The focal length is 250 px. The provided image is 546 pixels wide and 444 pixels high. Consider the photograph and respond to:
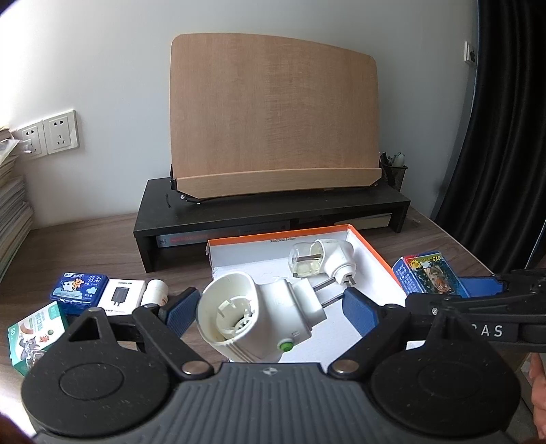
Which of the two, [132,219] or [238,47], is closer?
[238,47]

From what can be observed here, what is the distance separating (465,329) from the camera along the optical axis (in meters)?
0.069

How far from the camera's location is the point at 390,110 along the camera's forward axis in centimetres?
56.4

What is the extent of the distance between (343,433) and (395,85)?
71.9cm

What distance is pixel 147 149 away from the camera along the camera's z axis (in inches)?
17.72

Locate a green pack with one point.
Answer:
(34, 331)

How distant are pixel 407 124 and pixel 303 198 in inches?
18.15

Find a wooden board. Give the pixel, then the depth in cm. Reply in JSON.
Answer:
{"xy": [273, 116], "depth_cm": 38.3}

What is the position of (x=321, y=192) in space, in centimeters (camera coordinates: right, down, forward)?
(8.8, -7.2, 43.5)

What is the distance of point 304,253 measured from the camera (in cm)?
34.2

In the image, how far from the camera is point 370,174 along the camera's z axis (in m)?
0.454

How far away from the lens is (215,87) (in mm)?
340

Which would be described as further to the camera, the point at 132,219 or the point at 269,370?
the point at 132,219

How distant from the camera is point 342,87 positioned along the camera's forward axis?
0.398 metres

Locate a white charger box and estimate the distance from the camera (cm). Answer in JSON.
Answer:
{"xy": [123, 295], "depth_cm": 27.6}

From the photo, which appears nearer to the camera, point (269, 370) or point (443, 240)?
point (269, 370)

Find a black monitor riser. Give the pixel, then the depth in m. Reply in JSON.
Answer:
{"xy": [273, 212], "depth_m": 0.372}

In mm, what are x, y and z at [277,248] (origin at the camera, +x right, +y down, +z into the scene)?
(9, 23, 383)

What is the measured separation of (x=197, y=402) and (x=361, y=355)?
0.154 ft

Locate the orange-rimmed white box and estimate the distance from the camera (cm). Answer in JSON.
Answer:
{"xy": [372, 253], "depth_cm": 34.9}

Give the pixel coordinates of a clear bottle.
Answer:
(318, 260)

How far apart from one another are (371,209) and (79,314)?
19.15 inches

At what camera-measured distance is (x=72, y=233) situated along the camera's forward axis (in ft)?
1.368
